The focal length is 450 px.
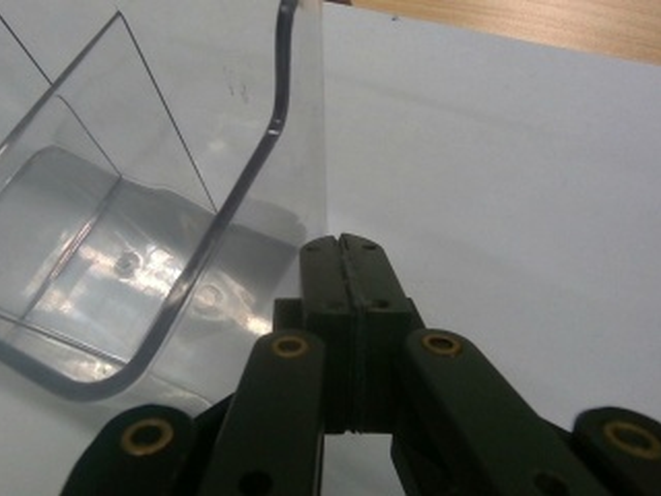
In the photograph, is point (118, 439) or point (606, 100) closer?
point (118, 439)

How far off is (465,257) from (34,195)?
15.9 centimetres

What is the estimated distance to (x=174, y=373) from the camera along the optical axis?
0.436ft

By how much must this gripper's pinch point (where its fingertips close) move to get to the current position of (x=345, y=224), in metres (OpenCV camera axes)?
(0.005, -0.014, 0.040)

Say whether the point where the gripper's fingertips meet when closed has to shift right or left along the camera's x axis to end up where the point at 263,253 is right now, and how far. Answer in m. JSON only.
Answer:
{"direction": "left", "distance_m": 0.022}

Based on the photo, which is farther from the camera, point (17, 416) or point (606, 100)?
point (606, 100)

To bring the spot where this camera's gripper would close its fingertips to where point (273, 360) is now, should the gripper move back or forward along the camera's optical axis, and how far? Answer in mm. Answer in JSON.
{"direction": "back", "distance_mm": 46}

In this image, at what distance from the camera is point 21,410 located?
12.9 centimetres

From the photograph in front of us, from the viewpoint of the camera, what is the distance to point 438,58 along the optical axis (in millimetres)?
185

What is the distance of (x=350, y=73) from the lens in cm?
18.4

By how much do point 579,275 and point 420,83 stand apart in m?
0.092

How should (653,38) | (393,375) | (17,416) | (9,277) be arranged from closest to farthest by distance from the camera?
1. (393,375)
2. (17,416)
3. (9,277)
4. (653,38)

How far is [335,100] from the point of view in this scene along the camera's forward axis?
0.585 ft

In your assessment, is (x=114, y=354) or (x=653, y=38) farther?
(x=653, y=38)

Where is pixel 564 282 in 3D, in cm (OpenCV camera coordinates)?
(7.1, 1.0, 14.3)

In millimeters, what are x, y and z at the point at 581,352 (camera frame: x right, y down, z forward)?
(71, 30, 133)

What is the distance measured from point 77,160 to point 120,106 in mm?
30

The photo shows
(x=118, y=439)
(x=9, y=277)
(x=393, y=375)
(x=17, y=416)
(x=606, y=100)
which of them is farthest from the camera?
(x=606, y=100)

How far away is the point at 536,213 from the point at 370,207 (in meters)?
0.054

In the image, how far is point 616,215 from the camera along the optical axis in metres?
0.152

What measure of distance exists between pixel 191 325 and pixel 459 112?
0.124 metres

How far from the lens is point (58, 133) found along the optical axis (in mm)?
177

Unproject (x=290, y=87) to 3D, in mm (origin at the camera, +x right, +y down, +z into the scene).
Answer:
(-17, -66, 183)

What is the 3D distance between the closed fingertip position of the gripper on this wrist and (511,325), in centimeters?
6.1

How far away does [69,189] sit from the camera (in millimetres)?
165

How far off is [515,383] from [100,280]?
13.4cm

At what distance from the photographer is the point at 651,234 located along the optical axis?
14.9 centimetres
